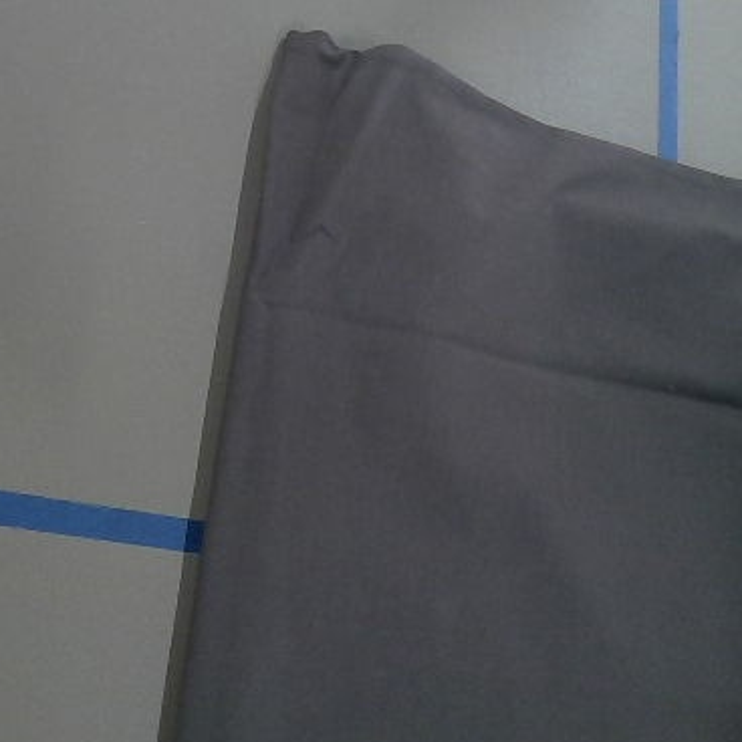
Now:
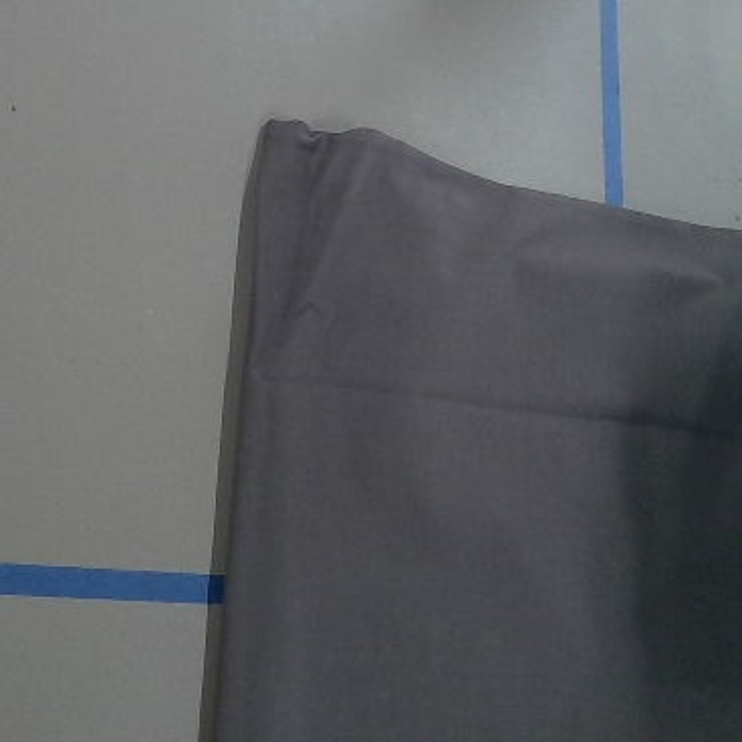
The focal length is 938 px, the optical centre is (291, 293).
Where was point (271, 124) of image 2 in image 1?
[291, 35]
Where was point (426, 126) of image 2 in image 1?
[462, 54]
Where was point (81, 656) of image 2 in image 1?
[34, 593]
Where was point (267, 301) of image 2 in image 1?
[273, 223]
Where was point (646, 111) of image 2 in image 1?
[706, 62]
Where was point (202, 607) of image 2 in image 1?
[177, 555]
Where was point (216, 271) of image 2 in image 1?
[219, 185]
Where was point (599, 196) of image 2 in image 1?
[652, 149]
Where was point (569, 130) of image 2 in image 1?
[620, 73]
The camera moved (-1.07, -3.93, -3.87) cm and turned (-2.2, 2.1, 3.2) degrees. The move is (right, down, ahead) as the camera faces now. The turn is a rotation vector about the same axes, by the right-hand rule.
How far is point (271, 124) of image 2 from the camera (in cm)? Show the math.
Match in image 1: (291, 35)
Lens distortion: small
Corrected for the turn = (291, 35) rotated by (2.2, -2.1, -3.2) degrees = (241, -3)
Shift in y = -3 − 124 = -127 px
Pixels from centre = -3 − 293 = -296 px
Depth = (focal length × move down − pixels from centre × move ahead) ÷ shift = (938 × (-3.93) − (-296) × (-3.87)) ÷ (-127) = (-3686.34 − 1145.52) ÷ (-127) = -4831.86 ÷ (-127) = 38.0 cm
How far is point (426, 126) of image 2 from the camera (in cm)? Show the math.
Match in image 1: (462, 54)
Lens distortion: small
Corrected for the turn = (462, 54) rotated by (2.2, -2.1, -3.2) degrees = (414, 8)
Shift in y = 8 − 126 = -118 px
Pixels from centre = 8 − 293 = -285 px
Depth = (focal length × move down − pixels from centre × move ahead) ÷ shift = (938 × (-3.93) − (-285) × (-3.87)) ÷ (-118) = (-3686.34 − 1102.95) ÷ (-118) = -4789.29 ÷ (-118) = 40.6 cm
